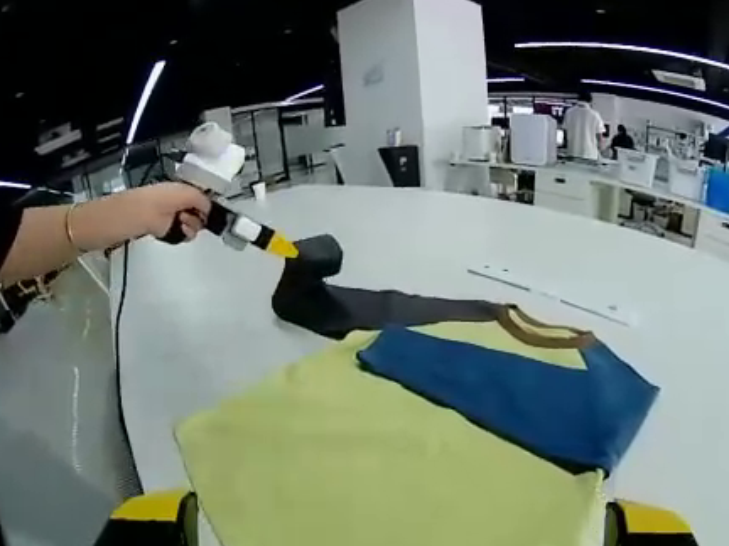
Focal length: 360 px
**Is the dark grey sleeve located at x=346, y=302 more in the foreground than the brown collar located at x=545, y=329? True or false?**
false

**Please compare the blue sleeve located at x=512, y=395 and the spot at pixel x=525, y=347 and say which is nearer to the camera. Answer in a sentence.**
In this photo, of the blue sleeve located at x=512, y=395 and the spot at pixel x=525, y=347, the one closer to the camera is the blue sleeve located at x=512, y=395.

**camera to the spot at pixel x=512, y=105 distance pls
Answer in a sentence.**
The spot at pixel x=512, y=105 lies at roughly 218.7 inches from the camera.

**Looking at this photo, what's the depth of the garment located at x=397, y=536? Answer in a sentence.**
The garment located at x=397, y=536 has a depth from the camera of 7.5 inches.

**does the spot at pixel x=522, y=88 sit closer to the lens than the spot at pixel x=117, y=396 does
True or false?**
false

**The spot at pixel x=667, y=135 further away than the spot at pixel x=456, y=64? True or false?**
true

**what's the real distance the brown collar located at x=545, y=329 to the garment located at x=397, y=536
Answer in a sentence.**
The direct distance between the brown collar located at x=545, y=329 and the garment located at x=397, y=536 works out to 12.2 inches.

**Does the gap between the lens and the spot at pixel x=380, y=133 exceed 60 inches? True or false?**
true

